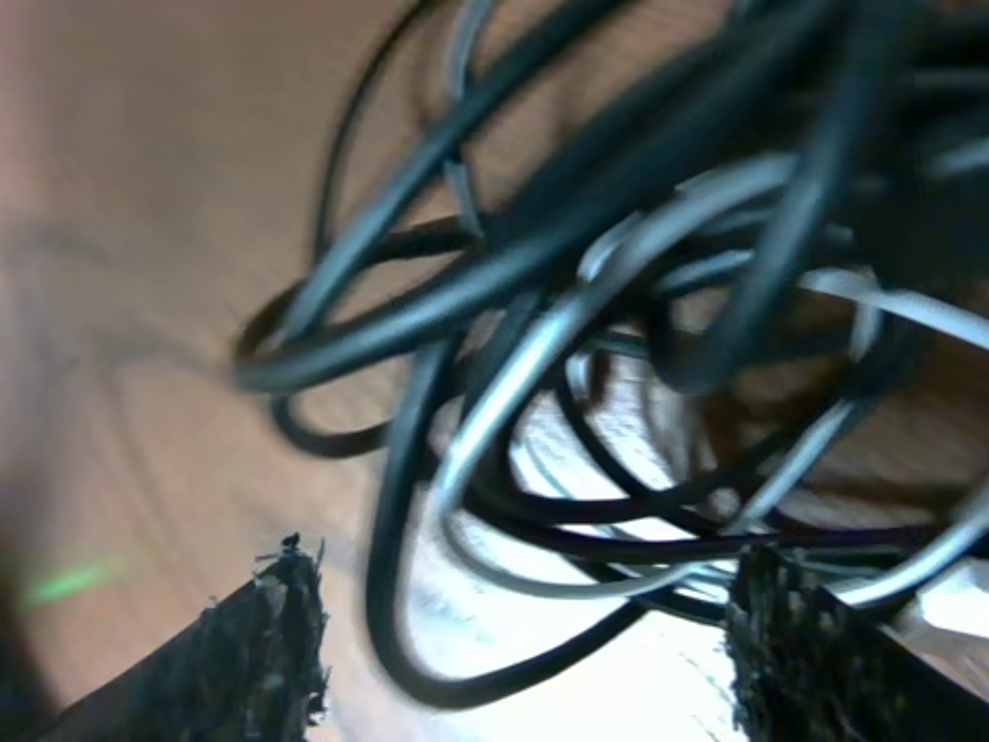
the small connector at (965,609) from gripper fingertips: 8.5 centimetres
